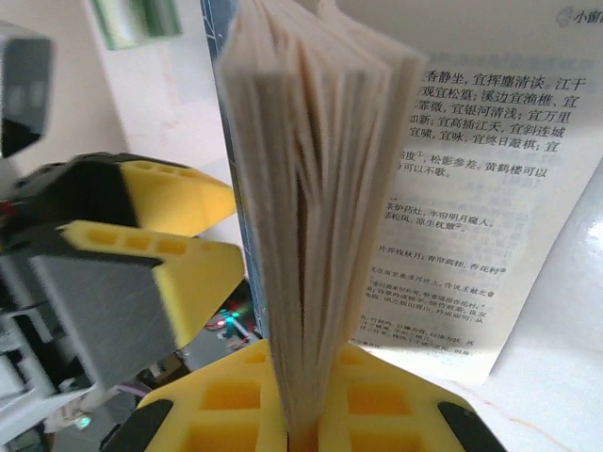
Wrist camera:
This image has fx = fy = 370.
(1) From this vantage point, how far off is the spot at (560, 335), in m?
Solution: 0.157 m
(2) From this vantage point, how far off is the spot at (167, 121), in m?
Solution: 0.395 m
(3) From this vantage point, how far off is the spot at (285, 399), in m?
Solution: 0.060 m
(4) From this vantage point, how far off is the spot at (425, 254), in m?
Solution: 0.196 m
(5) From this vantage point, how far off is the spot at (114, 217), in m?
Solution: 0.203 m
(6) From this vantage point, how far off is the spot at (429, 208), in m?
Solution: 0.182 m
